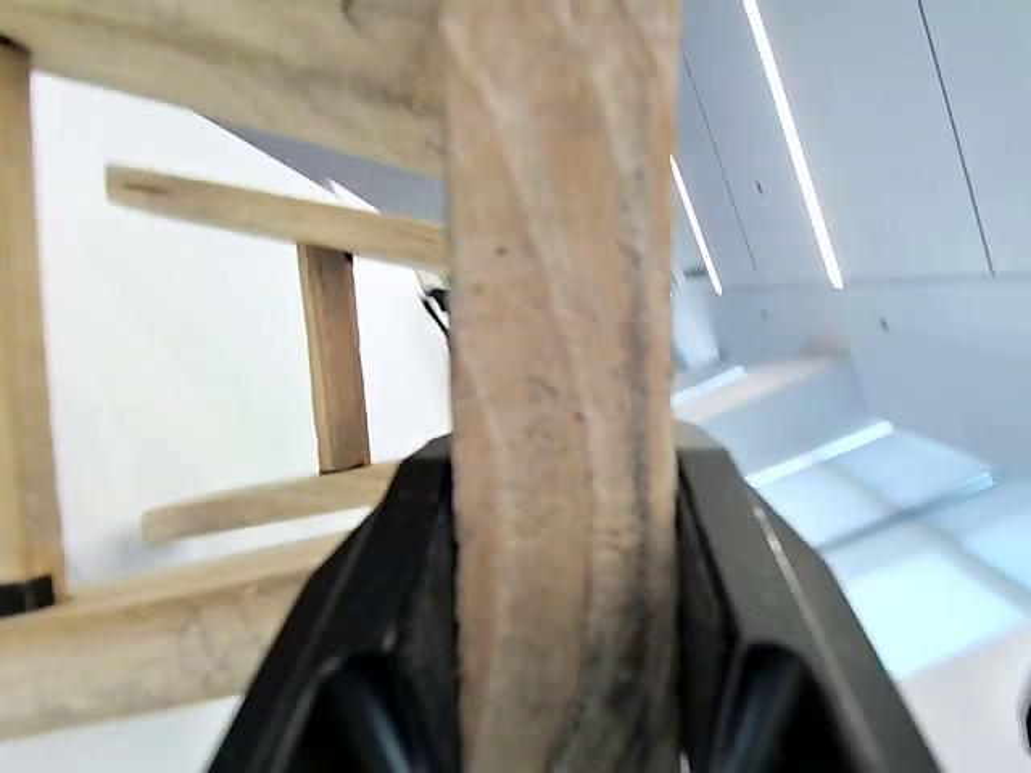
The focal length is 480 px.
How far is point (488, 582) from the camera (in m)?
0.062
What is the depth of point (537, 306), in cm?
6.2
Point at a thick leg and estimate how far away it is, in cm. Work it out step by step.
Position in the image: (559, 87)
Edge pixels: (453, 386), (667, 386)
Span in pixels = 667 - 453 = 214 px
True span: about 2.7 cm
Distance from the camera = focal length * true span / span in pixels = 480 * 2.7 / 214 = 6.1 cm
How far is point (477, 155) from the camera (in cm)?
6.2
